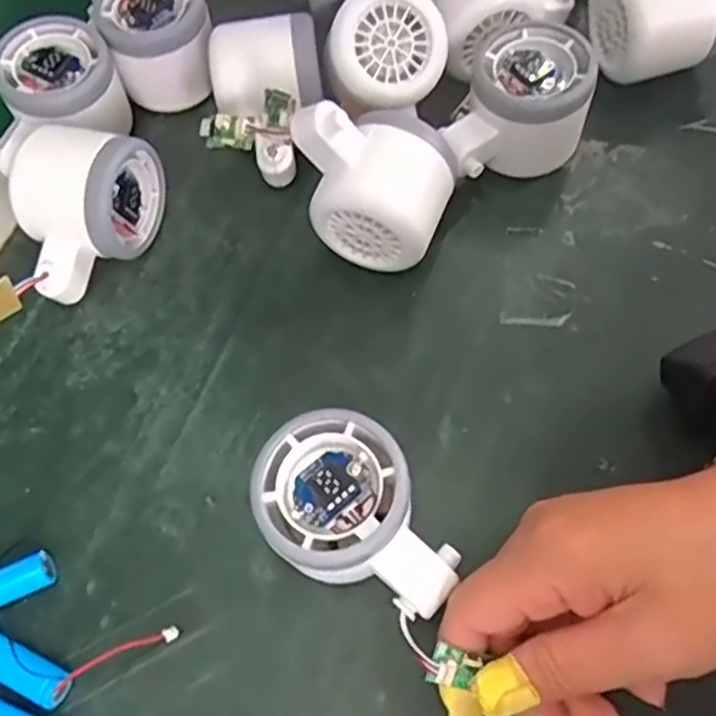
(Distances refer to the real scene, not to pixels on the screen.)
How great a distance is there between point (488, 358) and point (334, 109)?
0.132m

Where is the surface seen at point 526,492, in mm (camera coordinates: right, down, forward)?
(74, 59, 307)

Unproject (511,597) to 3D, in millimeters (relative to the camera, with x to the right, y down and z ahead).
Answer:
(52, 81, 237)

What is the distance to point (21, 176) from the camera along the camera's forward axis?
33.7cm

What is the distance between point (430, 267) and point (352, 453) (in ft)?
0.403

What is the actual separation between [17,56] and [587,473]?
13.67 inches

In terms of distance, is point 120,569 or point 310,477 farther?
point 120,569

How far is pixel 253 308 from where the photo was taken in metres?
0.350

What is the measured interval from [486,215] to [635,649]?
22.1 centimetres

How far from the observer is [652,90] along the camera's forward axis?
1.262 ft

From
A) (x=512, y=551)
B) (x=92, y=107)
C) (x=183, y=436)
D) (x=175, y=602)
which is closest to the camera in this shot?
(x=512, y=551)

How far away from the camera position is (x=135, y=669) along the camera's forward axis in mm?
285

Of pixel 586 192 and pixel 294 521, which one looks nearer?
pixel 294 521

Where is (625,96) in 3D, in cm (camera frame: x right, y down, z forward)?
(14.8, -14.5, 38.7)

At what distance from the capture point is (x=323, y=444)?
0.882 ft

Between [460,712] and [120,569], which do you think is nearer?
[460,712]

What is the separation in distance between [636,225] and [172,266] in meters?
0.237

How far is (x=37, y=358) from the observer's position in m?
0.346

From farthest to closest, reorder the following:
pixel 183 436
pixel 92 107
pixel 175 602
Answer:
pixel 92 107 → pixel 183 436 → pixel 175 602

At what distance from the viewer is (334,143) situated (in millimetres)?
303

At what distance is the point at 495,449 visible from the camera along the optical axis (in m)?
0.313

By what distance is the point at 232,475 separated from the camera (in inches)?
12.41

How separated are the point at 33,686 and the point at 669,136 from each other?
15.80 inches
